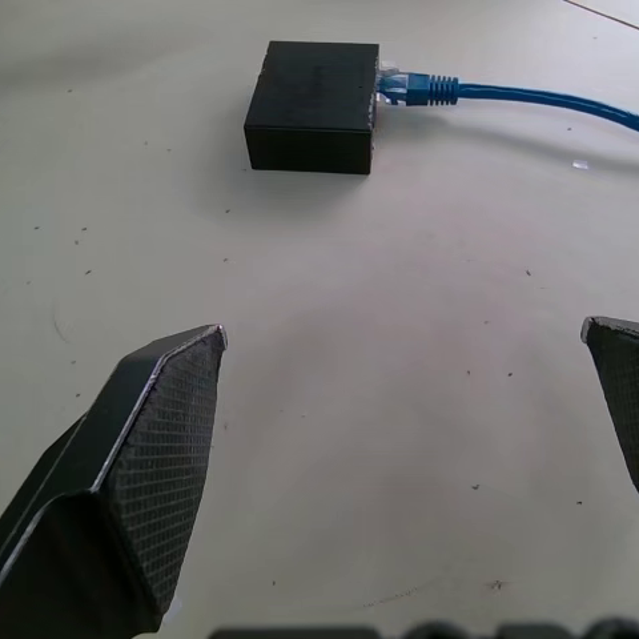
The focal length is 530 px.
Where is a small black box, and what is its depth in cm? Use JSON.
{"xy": [313, 109], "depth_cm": 18.4}
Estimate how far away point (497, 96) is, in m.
0.20
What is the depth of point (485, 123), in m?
0.20
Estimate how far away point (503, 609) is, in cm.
10.4
